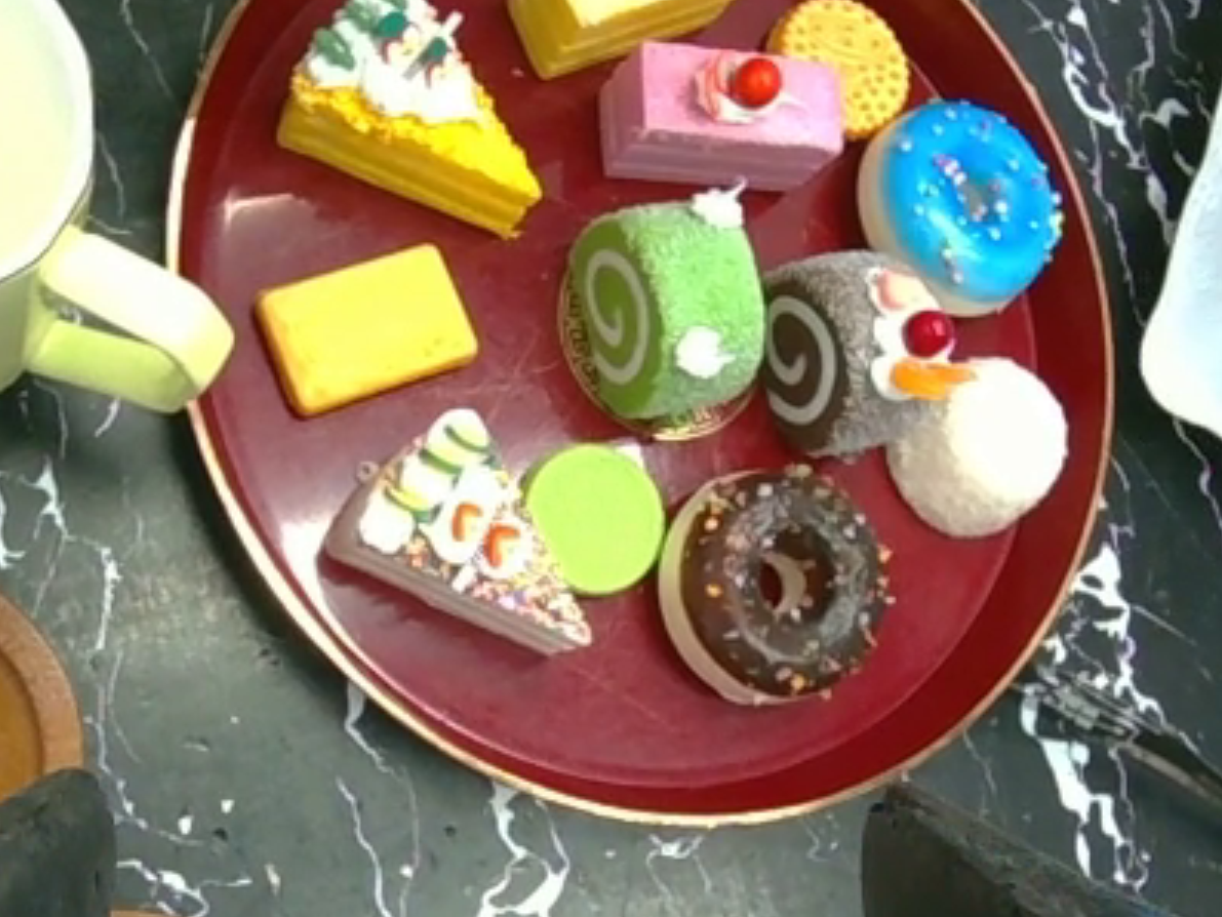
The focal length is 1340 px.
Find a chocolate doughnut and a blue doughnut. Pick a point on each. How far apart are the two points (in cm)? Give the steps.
Chocolate doughnut: pixel (774, 561), depth ≈ 40.1 cm
Blue doughnut: pixel (955, 183), depth ≈ 41.0 cm
Gap across the image ≈ 13.2 cm
Depth gap = 41.0 - 40.1 = 0.9 cm
Distance = sqrt(gap across the image^2 + depth gap^2) = sqrt(13.2^2 + 0.9^2) = 13.2 cm
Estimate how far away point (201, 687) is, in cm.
35.9
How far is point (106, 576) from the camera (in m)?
0.353
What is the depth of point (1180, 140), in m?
0.490
